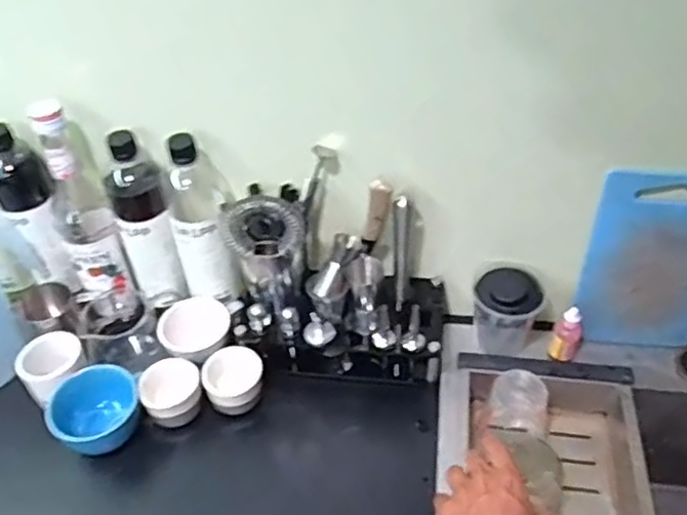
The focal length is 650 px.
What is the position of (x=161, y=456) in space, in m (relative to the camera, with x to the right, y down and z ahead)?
(-0.206, 0.225, 0.737)

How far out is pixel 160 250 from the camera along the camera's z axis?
2.492 feet

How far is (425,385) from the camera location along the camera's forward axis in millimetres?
777

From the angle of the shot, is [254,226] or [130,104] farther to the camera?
[130,104]

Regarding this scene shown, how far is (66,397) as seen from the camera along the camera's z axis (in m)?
0.731

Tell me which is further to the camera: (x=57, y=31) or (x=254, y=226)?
(x=57, y=31)

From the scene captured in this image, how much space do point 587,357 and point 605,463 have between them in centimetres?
12.7

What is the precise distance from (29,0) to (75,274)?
1.079 ft

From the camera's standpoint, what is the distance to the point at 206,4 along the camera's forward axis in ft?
2.551

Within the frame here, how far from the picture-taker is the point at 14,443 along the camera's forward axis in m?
0.750

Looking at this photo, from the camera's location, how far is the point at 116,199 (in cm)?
71.8

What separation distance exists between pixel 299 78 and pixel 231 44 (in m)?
0.095

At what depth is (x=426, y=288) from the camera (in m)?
0.804

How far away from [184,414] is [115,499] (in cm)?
11.1

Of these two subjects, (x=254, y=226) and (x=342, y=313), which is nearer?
(x=254, y=226)

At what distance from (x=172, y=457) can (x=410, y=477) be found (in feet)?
0.884

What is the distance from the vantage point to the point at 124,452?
2.415 feet

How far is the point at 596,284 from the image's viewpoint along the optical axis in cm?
75.9

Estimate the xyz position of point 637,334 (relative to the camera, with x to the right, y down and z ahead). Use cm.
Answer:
(35.9, 9.5, 79.5)

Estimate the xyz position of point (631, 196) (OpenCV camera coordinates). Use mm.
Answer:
(296, -63, 668)

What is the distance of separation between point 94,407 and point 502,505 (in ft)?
1.518
